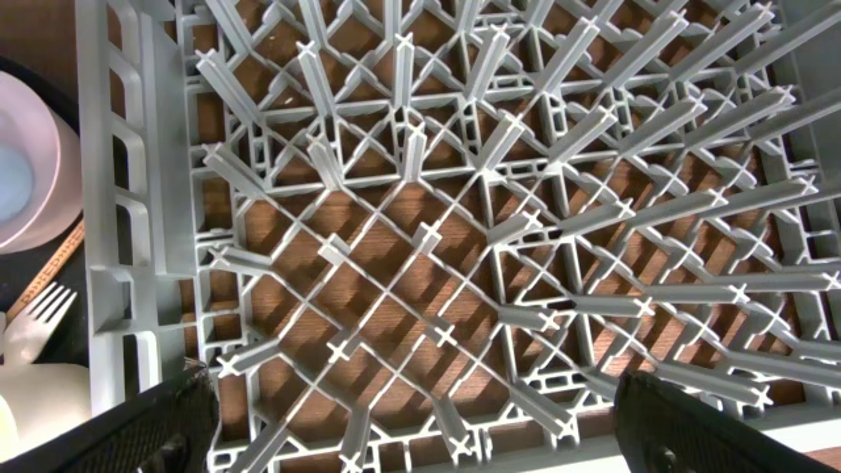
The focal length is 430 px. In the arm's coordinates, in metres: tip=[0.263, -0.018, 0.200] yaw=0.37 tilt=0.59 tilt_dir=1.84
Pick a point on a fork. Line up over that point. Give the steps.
Fork: at (30, 329)
Spot straight below the gripper: (397, 331)
Error right in the image: about -0.239 m
Error up in the image: about 0.000 m
Image right, in the arm's axes = (cos(yaw), sin(yaw)) = (cos(0.37), sin(0.37)) = (0.932, 0.362)
Image up, in the arm's axes = (-sin(yaw), cos(yaw)) = (-0.362, 0.932)
Move = error right * image right + error up * image up = -0.239 * (0.932, 0.362) + 0.000 * (-0.362, 0.932) = (-0.223, -0.087) m
Target = tip + move = (0.263, -0.018) + (-0.223, -0.087) = (0.040, -0.105) m
Distance to move = sqrt((-0.223)^2 + (-0.087)^2) = 0.239 m
Already lined up (within 0.02 m)? 0.239 >= 0.02, so no
